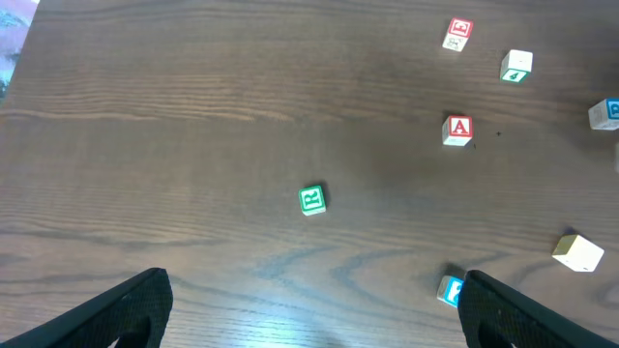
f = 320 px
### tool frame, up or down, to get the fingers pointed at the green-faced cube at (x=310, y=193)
down

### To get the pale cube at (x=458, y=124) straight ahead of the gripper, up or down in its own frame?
down

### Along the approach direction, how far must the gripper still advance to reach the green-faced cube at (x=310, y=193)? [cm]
28.3

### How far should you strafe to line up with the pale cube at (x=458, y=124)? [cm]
right by 19.3

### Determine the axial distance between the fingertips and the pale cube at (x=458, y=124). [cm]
32.9

